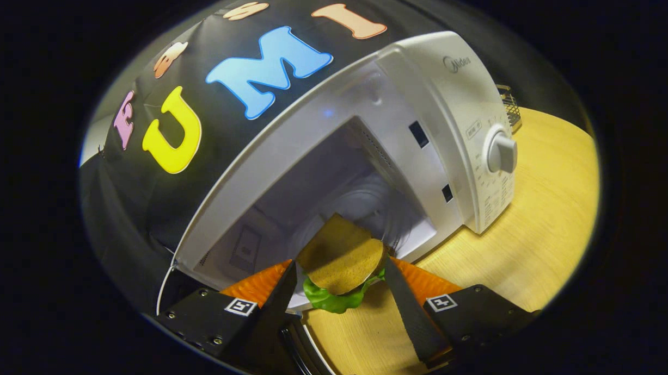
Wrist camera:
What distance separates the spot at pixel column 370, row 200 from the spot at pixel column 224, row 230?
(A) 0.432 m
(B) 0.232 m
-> B
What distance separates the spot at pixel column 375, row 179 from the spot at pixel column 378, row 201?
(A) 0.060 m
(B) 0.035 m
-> A
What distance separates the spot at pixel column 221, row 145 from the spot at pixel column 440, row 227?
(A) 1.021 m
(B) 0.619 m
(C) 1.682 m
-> B
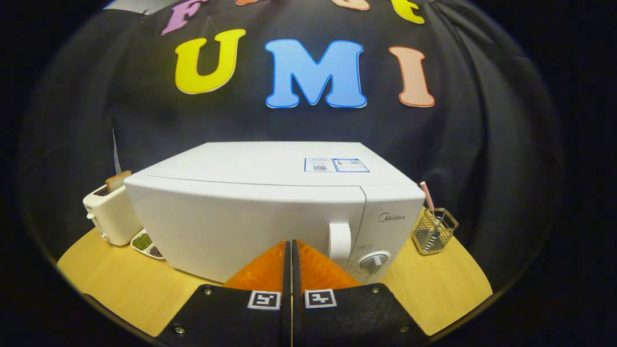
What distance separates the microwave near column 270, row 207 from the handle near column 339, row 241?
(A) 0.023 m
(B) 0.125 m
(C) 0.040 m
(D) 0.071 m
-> D
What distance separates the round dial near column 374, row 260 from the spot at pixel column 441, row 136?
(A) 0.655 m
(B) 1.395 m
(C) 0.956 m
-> A
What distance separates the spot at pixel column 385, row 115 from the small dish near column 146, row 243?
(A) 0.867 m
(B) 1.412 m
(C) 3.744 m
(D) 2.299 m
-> A
